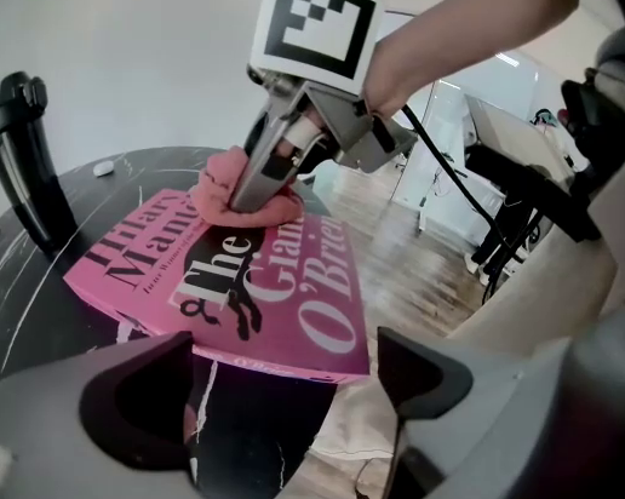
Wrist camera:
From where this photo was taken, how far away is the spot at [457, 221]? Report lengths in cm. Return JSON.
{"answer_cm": 209}
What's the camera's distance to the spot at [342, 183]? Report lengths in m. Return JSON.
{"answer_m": 2.51}
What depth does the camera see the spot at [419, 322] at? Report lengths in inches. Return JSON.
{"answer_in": 44}
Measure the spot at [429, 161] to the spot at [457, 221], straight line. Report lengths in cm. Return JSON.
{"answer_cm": 84}
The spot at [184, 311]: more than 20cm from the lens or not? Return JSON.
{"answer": false}
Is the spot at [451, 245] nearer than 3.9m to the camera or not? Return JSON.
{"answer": true}
